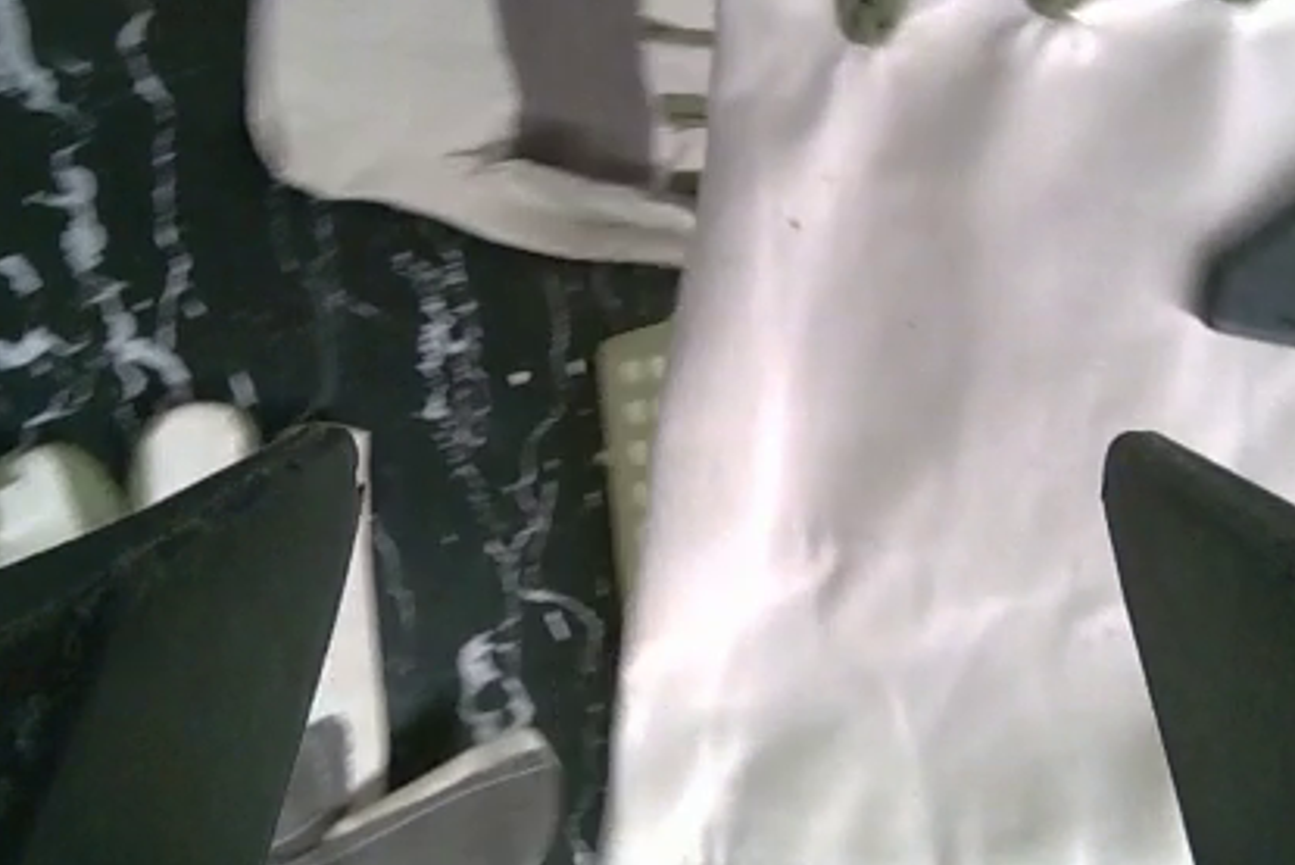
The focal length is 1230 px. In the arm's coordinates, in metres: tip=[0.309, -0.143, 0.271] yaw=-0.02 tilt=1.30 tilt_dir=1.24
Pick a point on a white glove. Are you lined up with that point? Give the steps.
White glove: pixel (968, 188)
Where the gripper would land if lowered straight down: (6, 564)
Offset right in the image ≈ 0.068 m
Offset up in the image ≈ 0.056 m
Image right, in the arm's axes = (cos(yaw), sin(yaw)) = (cos(-0.02), sin(-0.02)) = (1.000, -0.020)
Image up, in the arm's axes = (-sin(yaw), cos(yaw)) = (0.020, 1.000)
Move = offset right × image right + offset up × image up = 0.068 × (1.000, -0.020) + 0.056 × (0.020, 1.000) = (0.069, 0.055) m
Target = tip + move = (0.309, -0.143) + (0.069, 0.055) = (0.378, -0.088) m
Distance to move = √(0.069² + 0.055²) = 0.088 m
Lined up (within 0.02 m)? 0.088 ≥ 0.02, so no
